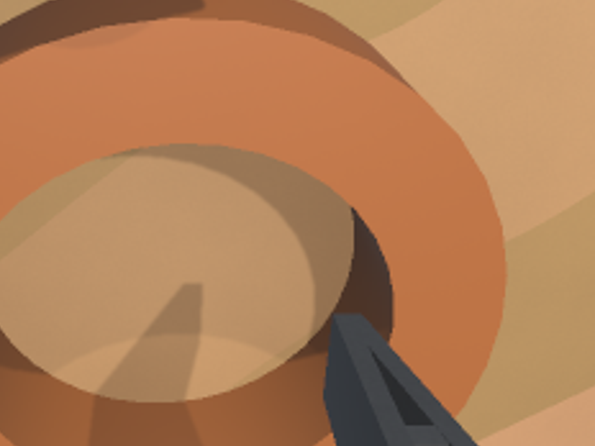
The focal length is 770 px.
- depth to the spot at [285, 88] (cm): 11
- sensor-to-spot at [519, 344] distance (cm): 19
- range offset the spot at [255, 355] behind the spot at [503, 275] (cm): 3
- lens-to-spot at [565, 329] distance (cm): 19
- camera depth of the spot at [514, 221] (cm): 17
